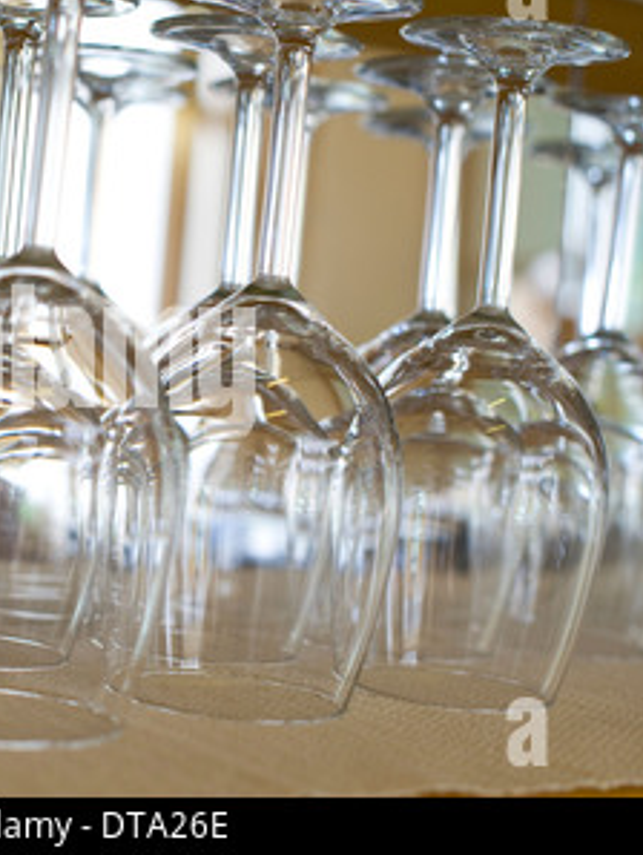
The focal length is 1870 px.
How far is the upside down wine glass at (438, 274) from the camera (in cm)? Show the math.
Edge pixels: (380, 56), (386, 368)
Actual size ≈ 14.3 cm
Apparent size = √((386 − 380)² + (368 − 56)²) = 312 px
Depth = focal length × actual size / apparent size = 1870 × 14.3 / 312 = 85.7 cm
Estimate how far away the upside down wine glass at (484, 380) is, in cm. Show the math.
Edge pixels: (514, 17), (471, 712)
Actual size ≈ 28.0 cm
Apparent size = √((514 − 471)² + (712 − 17)²) = 696 px
Depth = focal length × actual size / apparent size = 1870 × 28.0 / 696 = 75.2 cm
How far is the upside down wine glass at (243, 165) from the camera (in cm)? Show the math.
Edge pixels: (205, 11), (205, 314)
Actual size ≈ 12.4 cm
Apparent size = 314 − 11 = 303 px
Depth = focal length × actual size / apparent size = 1870 × 12.4 / 303 = 76.5 cm
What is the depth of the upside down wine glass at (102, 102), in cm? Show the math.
Edge pixels: (96, 44), (96, 288)
Actual size ≈ 12.2 cm
Apparent size = 288 − 44 = 244 px
Depth = focal length × actual size / apparent size = 1870 × 12.2 / 244 = 93.5 cm
